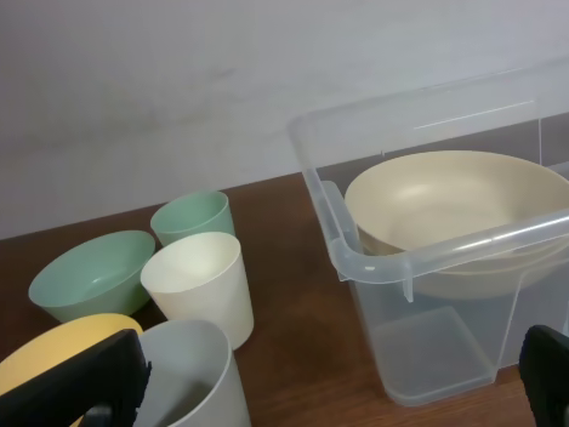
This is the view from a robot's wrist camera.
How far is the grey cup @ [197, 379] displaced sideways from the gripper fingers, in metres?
Approximately 0.091 m left.
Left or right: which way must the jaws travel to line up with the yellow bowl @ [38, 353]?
Left, judging by the image.
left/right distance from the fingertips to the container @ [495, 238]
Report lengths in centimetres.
7.3 cm right or so.
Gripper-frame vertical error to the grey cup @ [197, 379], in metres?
It's 0.140 m down in the gripper's frame.
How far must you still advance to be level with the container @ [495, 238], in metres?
Something like 0.085 m.
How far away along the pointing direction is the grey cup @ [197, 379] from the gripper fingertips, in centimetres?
About 11.1 cm.
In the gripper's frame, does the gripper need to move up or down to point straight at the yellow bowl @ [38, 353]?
It's down.
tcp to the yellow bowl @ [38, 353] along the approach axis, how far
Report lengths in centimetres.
Looks like 15.3 cm.
